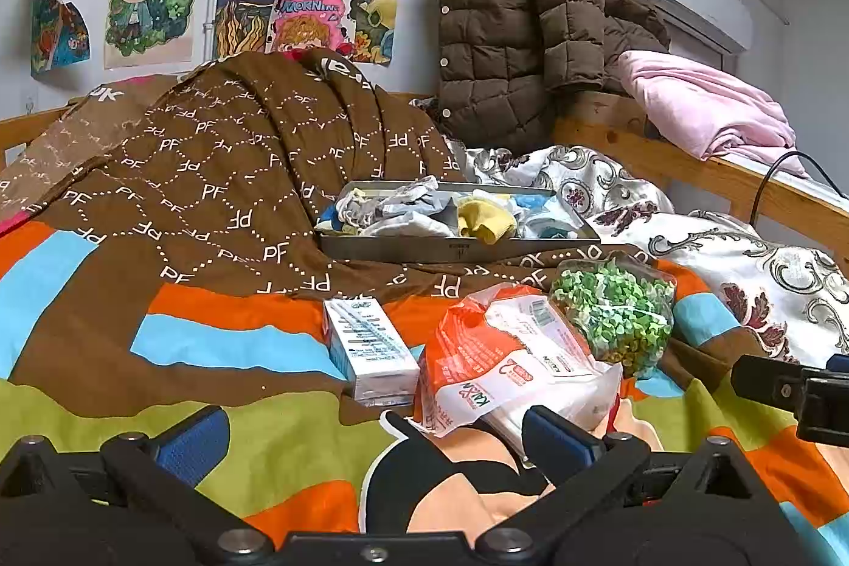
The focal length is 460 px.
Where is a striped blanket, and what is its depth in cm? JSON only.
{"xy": [67, 306], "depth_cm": 29.4}
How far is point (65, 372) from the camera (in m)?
0.247
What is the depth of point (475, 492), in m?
0.242
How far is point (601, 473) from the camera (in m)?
0.078
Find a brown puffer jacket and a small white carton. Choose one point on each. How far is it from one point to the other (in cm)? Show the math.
Brown puffer jacket: at (523, 20), depth ≈ 85.4 cm
Small white carton: at (371, 349), depth ≈ 36.6 cm
Gap across the image ≈ 75.2 cm
Depth gap = 85.4 − 36.6 = 48.8 cm
Straight-line distance = √(gap across the image² + depth gap²) = √(75.2² + 48.8²) = 89.6 cm
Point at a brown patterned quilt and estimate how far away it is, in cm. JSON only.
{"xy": [225, 172], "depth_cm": 62.6}
